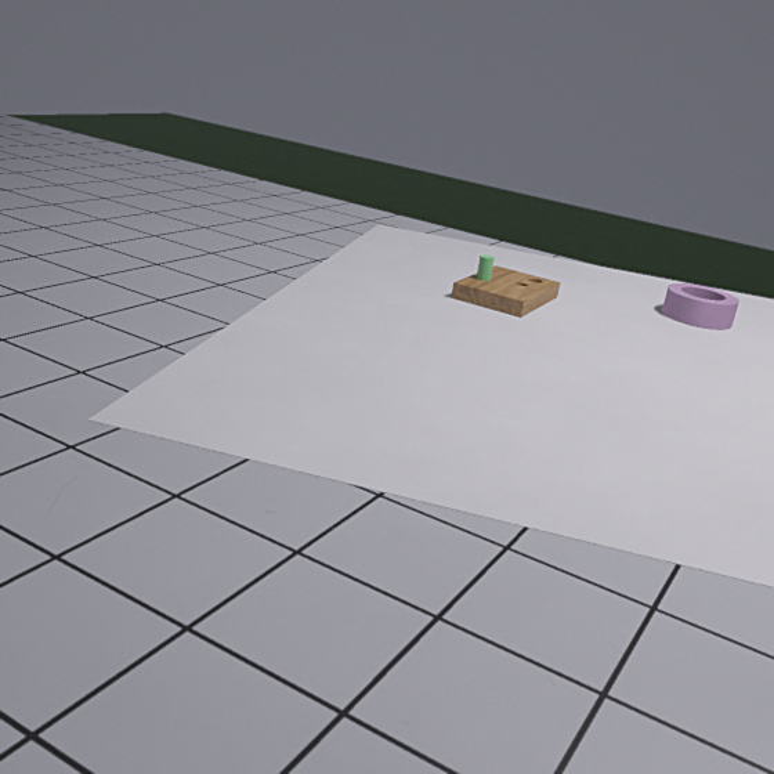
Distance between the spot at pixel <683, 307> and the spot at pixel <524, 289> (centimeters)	12 cm
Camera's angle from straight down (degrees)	68 deg
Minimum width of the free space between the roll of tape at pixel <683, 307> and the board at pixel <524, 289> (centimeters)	8 cm
